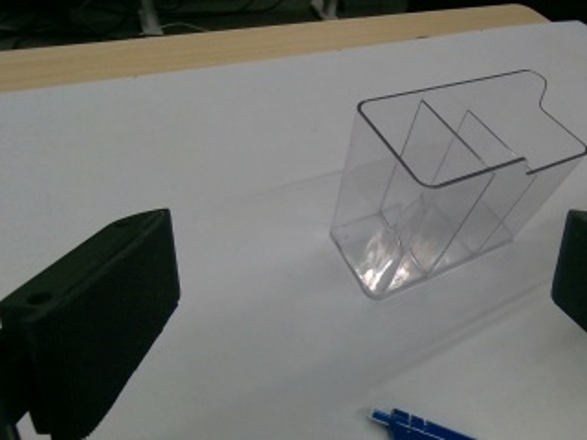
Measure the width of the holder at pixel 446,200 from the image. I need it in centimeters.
14.7 cm
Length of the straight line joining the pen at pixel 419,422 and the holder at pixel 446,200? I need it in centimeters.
11.1 cm
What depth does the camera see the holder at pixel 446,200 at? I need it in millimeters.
177 mm
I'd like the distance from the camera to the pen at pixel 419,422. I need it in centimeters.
19.6 cm
